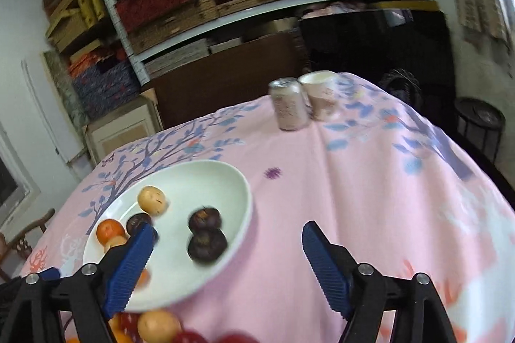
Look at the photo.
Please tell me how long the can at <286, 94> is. about 102 mm
